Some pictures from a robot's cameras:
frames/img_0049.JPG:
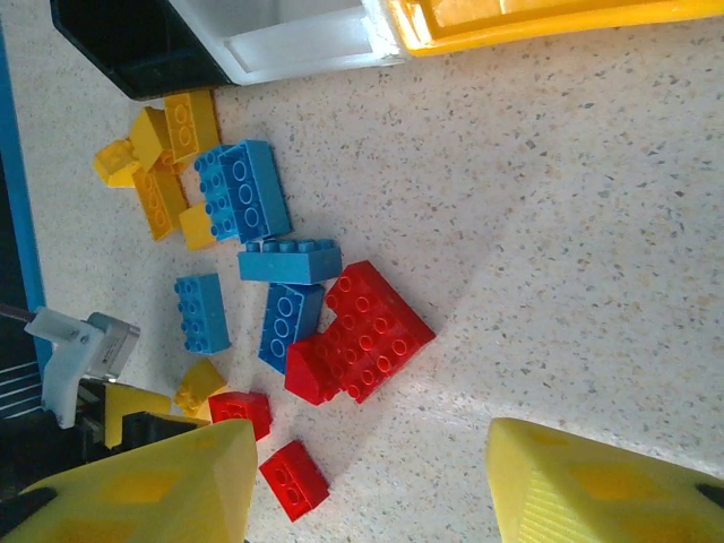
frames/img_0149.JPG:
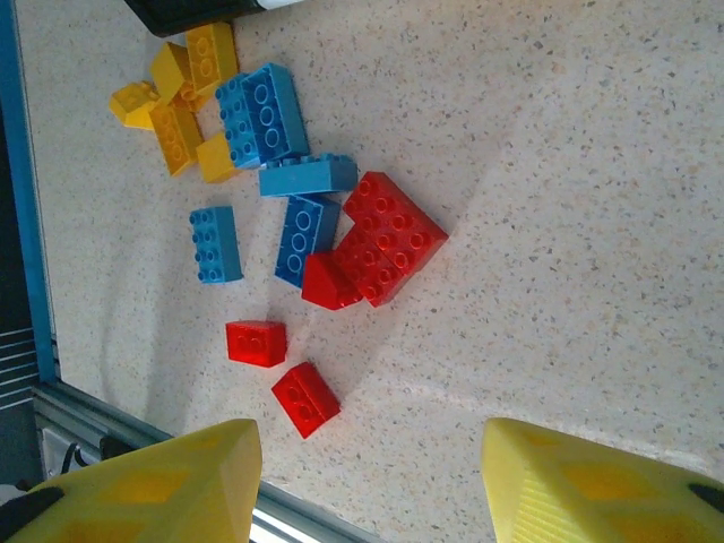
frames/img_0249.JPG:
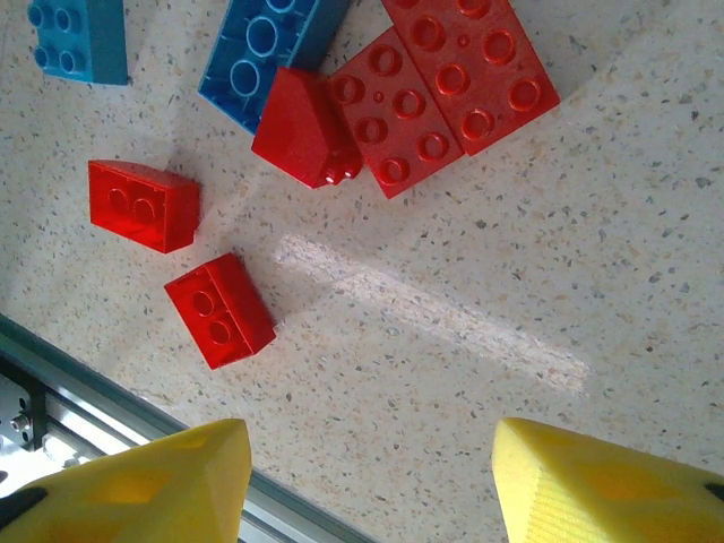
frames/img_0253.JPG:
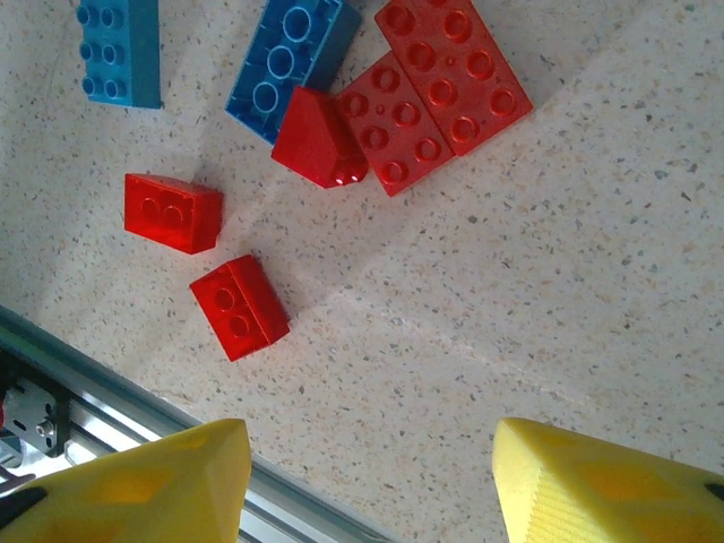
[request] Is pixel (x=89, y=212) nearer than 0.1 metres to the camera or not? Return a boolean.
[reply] false
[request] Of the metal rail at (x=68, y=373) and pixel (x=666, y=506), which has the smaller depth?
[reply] pixel (x=666, y=506)
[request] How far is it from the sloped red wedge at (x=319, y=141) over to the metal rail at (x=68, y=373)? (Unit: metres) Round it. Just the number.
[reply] 0.30
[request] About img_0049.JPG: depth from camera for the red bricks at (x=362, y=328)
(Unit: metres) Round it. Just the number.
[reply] 0.26
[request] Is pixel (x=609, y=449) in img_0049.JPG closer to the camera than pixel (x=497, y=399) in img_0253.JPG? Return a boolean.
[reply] true
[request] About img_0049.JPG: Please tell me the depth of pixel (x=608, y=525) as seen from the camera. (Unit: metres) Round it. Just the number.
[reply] 0.05
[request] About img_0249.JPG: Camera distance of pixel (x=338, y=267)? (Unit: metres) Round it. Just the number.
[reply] 0.20
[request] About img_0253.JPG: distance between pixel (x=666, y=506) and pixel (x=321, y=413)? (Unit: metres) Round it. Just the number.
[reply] 0.21
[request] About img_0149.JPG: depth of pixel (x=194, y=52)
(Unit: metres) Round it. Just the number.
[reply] 0.34
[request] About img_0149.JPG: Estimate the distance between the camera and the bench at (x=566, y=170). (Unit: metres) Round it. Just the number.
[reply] 0.23
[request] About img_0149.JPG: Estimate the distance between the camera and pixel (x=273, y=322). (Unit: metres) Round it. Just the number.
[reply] 0.37
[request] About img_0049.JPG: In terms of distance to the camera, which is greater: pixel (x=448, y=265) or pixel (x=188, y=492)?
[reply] pixel (x=448, y=265)
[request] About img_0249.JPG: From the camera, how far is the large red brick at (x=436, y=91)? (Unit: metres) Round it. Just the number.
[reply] 0.14
